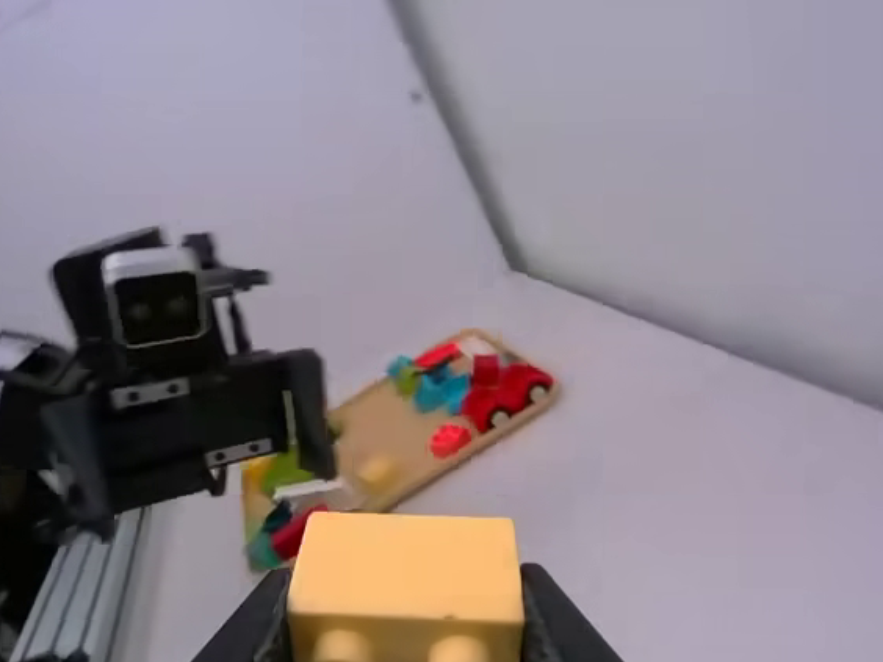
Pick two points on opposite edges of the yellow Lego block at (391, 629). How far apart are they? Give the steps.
Physical size ~ 3.0 cm
Edge pixels: (290, 629), (522, 629)
Size in the image = 522 - 290 = 232 px
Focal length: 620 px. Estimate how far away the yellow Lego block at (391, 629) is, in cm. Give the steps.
Depth = focal length * physical size / size in the image = 620 * 3.0 / 232 = 8.0 cm
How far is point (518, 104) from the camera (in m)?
0.720
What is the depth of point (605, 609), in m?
0.408
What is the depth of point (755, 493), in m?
0.428
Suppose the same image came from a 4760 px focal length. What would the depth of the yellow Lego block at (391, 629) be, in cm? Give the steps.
Depth = focal length * physical size / size in the image = 4760 * 3.0 / 232 = 61.6 cm
